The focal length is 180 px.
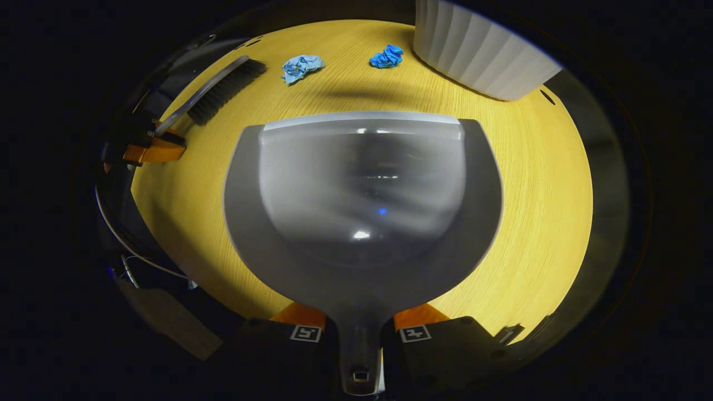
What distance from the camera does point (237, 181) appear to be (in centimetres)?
12.7

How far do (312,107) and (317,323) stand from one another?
21.2 centimetres

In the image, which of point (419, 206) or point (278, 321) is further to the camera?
point (419, 206)

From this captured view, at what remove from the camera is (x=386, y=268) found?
0.442 ft

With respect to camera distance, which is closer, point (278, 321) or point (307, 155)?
point (278, 321)

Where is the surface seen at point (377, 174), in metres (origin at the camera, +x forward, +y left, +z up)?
(0.147, -0.017, 0.029)

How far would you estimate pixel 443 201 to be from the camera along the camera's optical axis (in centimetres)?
14.2

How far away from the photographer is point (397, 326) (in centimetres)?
6.9

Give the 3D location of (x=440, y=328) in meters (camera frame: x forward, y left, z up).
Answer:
(0.057, -0.038, -0.065)

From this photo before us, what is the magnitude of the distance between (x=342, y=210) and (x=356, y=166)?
0.04 m

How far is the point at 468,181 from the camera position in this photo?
0.14 metres

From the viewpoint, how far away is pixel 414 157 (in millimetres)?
145

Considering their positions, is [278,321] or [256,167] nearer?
[278,321]

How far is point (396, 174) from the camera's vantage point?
14.6 centimetres

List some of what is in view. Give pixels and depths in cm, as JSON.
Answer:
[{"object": "dustpan", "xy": [362, 200], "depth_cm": 14.5}]

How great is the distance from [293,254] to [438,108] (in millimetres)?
217

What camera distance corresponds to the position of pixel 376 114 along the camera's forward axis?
0.14 meters

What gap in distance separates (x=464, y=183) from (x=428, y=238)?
0.07 m
